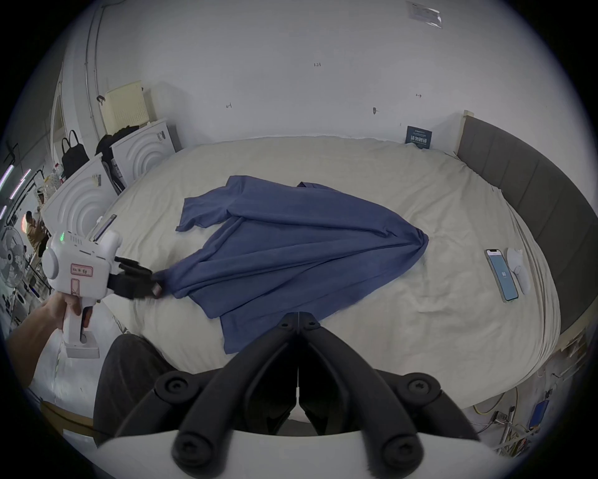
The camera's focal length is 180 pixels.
Question: Distance of pixel (208, 226) from the lens? Measure in inches. Just the number.
Answer: 15.6

Question: distance from camera to pixel (173, 301)? Measure in inches. Just the number.
Answer: 10.6

Question: At what distance from the camera does pixel (425, 219) appear? Measure in inches. Just the number.
Answer: 14.3

Question: Which is nearer to the camera, would you say: pixel (384, 317) or pixel (442, 221)?
Answer: pixel (384, 317)

Question: Quick one: depth of pixel (204, 247)? Measure in inches. Just the number.
Answer: 13.5

Question: Can you tell how far pixel (221, 154) is from the camera? Measure in inches. Just the number.
Answer: 31.6

